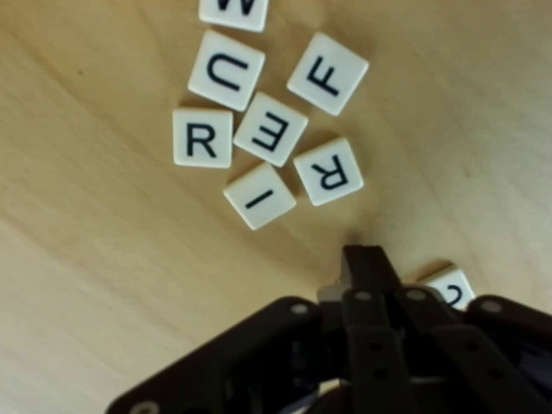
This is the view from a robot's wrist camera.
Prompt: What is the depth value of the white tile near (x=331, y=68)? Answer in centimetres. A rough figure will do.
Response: 14

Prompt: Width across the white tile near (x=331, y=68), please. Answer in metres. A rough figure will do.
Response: 0.02

